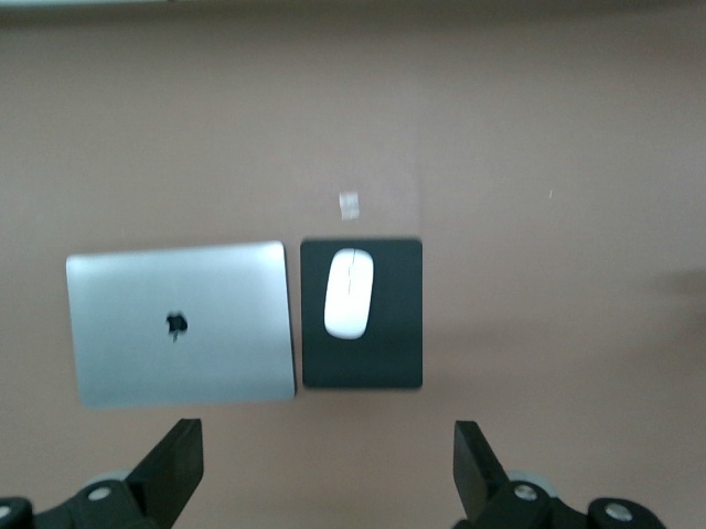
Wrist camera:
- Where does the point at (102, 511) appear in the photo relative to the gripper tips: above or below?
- Below.
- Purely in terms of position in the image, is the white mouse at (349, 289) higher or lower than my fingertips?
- Higher.
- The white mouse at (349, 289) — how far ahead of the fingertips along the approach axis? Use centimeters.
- About 41.1 centimeters.
